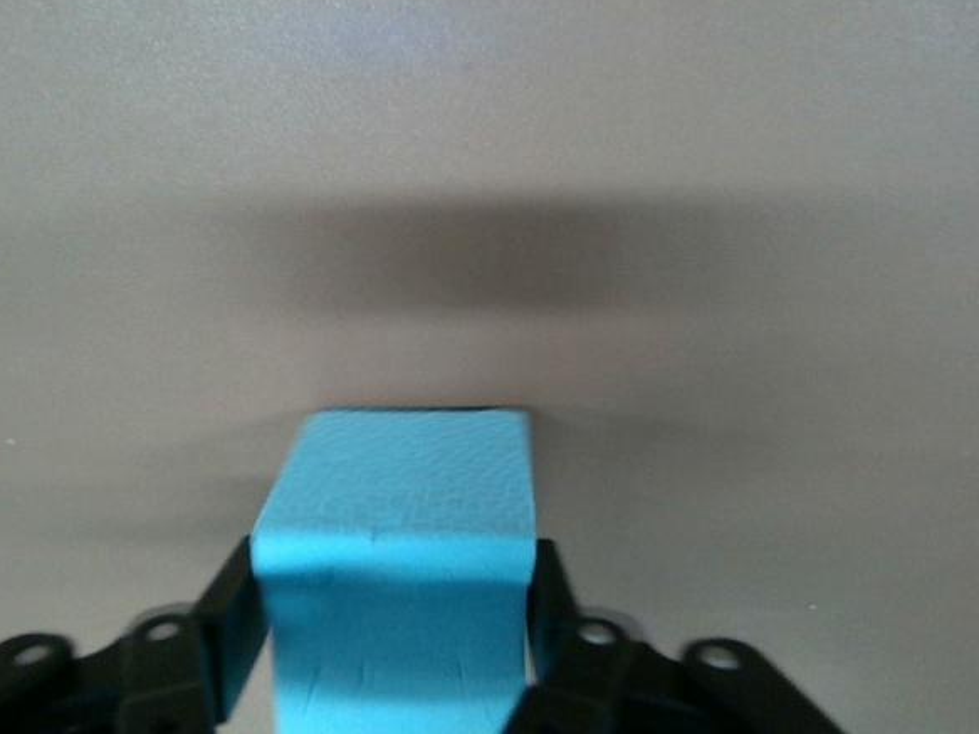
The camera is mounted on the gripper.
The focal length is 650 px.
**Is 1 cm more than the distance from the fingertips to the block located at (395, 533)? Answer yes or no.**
No

